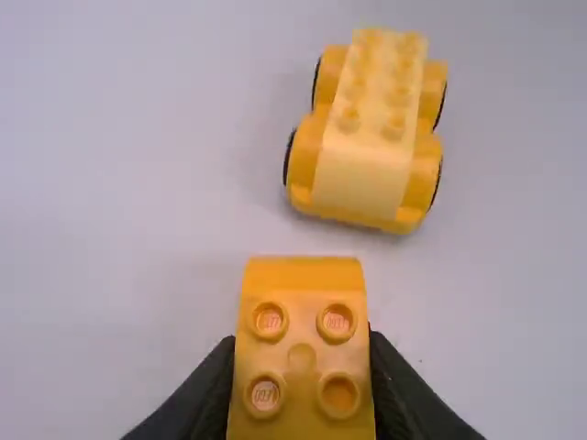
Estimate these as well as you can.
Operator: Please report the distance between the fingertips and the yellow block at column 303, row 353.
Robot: 1.0 centimeters
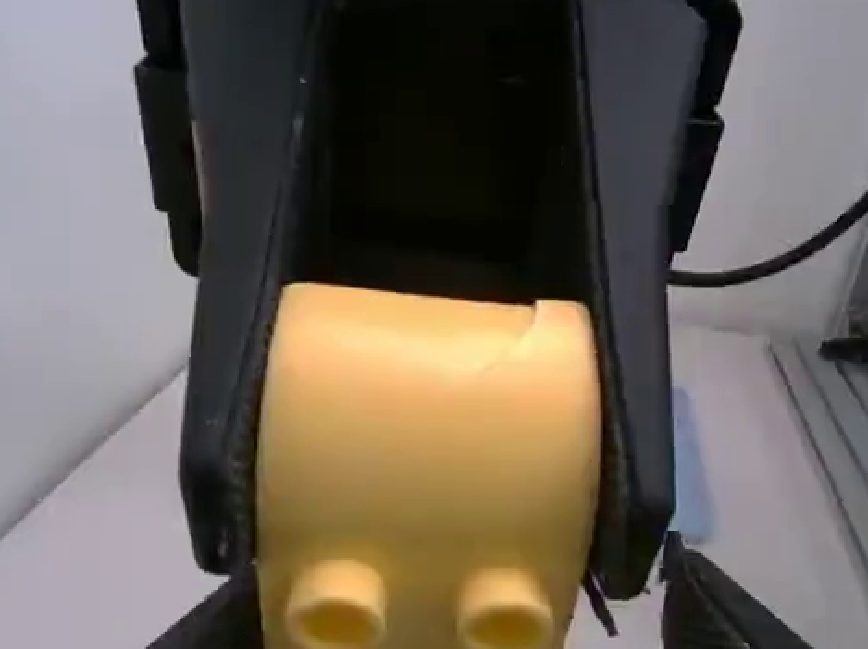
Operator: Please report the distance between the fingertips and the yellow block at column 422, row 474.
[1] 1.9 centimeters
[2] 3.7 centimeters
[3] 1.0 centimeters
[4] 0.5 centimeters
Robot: 2
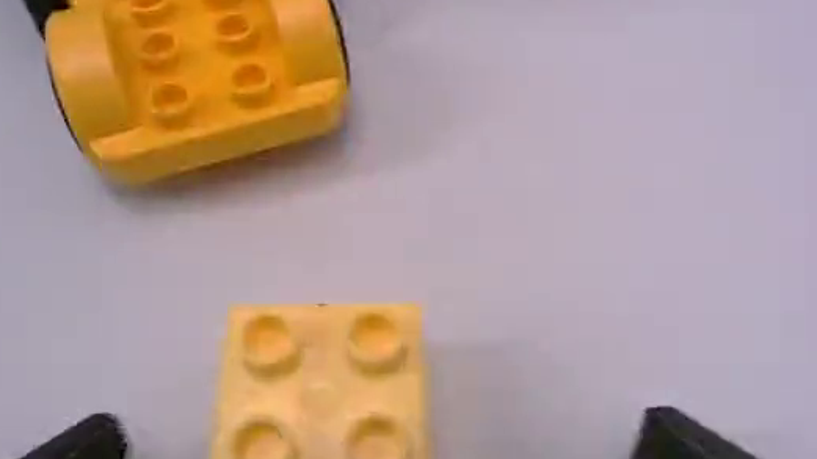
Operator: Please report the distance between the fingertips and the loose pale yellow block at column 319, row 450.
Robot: 1.7 centimeters
